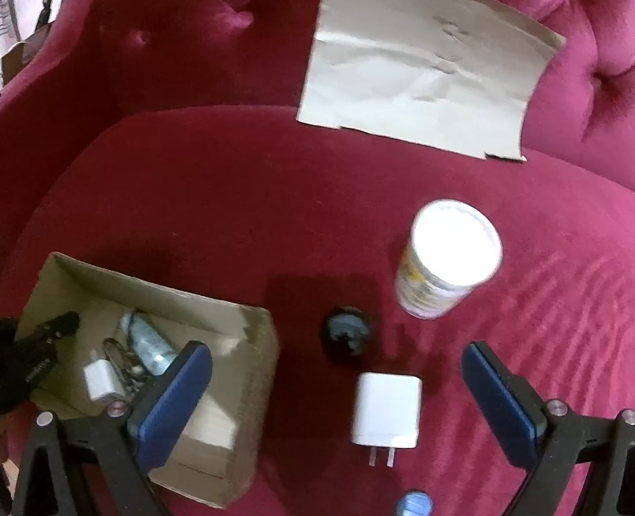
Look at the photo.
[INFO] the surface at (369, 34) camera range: 0.296 m
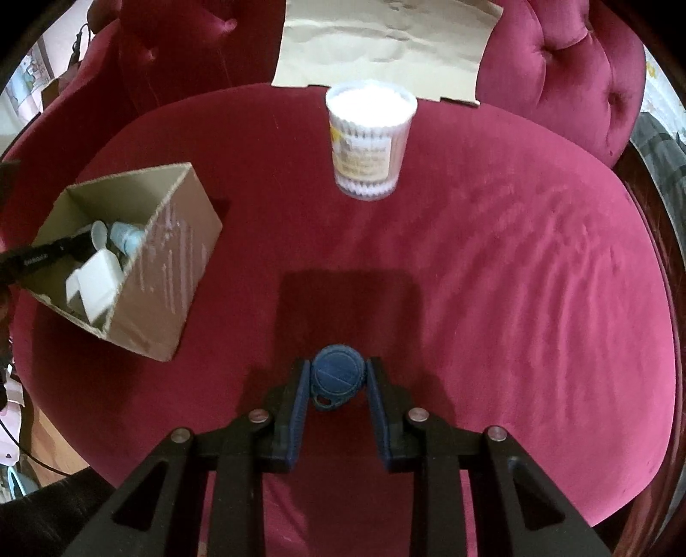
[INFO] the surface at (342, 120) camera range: 0.137 m
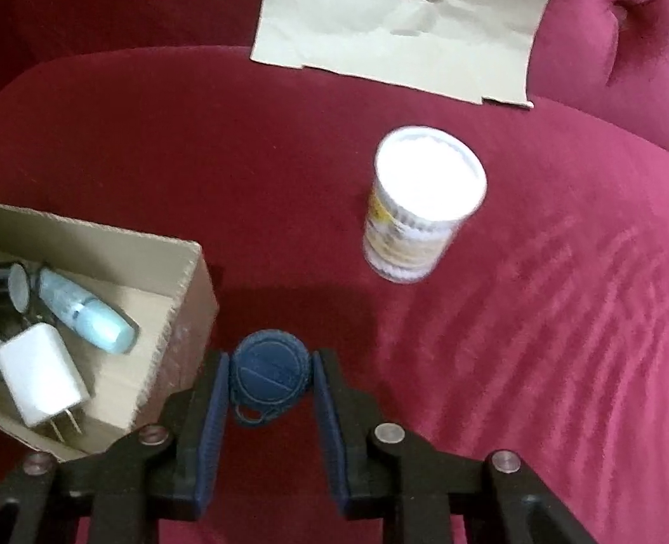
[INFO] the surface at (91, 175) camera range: 0.273 m
